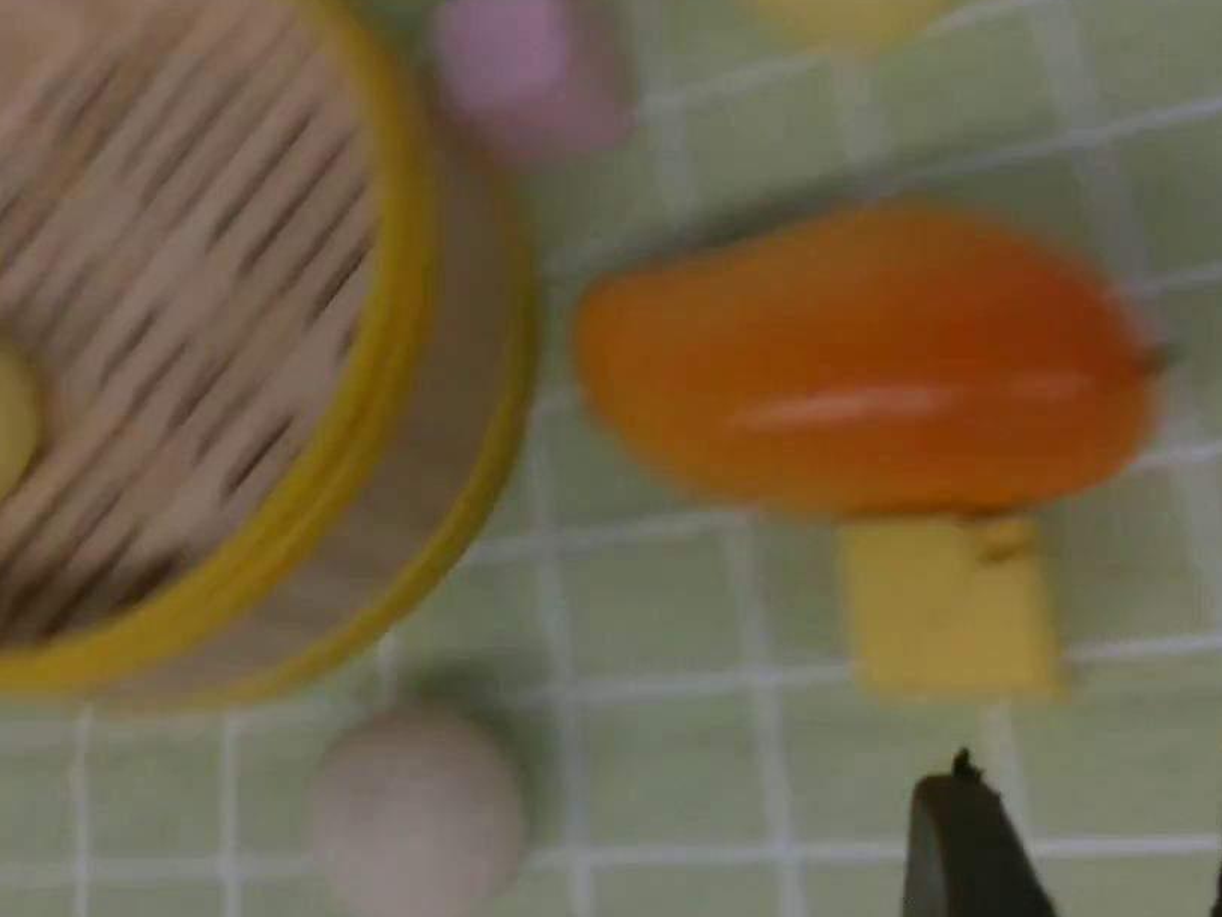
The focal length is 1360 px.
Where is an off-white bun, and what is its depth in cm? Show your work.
Location: (417, 785)
Edges: (313, 835), (522, 798)
Span in pixels = √((522 - 313)² + (835 - 798)²) = 212 px
Actual span ≈ 5.0 cm
Distance from the camera = focal length × actual span / span in pixels = 1360 × 5.0 / 212 = 32.1 cm
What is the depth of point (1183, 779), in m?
0.275
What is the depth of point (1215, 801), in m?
0.272
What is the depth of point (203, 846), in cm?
37.5
